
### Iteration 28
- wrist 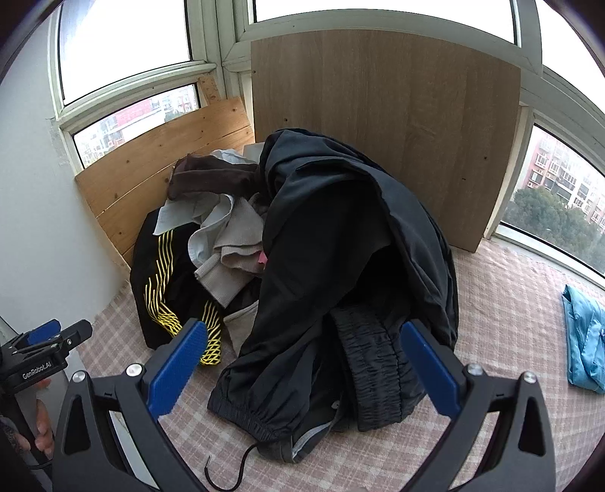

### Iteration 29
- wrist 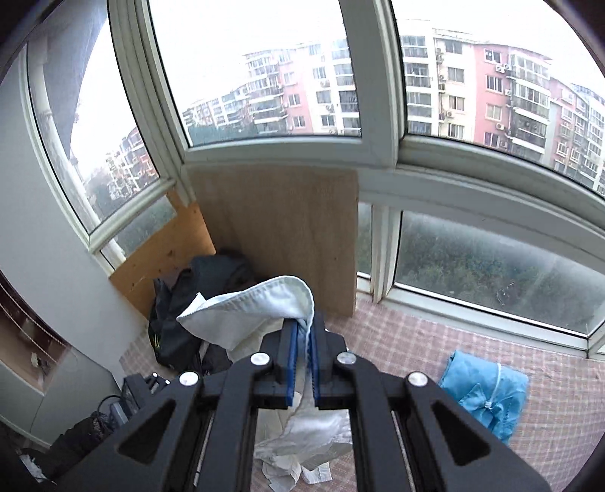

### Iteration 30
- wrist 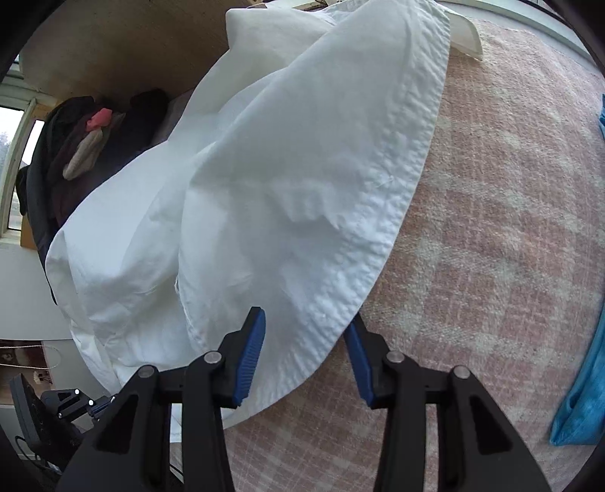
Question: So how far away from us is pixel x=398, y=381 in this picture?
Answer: approximately 67 millimetres

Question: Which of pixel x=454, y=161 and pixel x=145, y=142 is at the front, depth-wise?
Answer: pixel x=454, y=161

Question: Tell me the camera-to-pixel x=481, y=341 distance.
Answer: approximately 120 millimetres

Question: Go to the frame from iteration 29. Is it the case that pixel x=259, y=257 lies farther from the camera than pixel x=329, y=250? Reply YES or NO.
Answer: YES

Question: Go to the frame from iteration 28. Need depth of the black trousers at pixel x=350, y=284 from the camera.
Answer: approximately 247 millimetres

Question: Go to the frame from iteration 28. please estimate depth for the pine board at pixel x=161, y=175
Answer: approximately 410 millimetres

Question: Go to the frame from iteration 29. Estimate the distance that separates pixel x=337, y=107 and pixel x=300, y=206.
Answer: approximately 223 millimetres

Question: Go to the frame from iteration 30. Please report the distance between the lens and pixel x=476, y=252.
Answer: approximately 125 millimetres

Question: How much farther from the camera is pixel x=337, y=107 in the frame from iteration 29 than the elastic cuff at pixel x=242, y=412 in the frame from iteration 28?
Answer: 147 millimetres

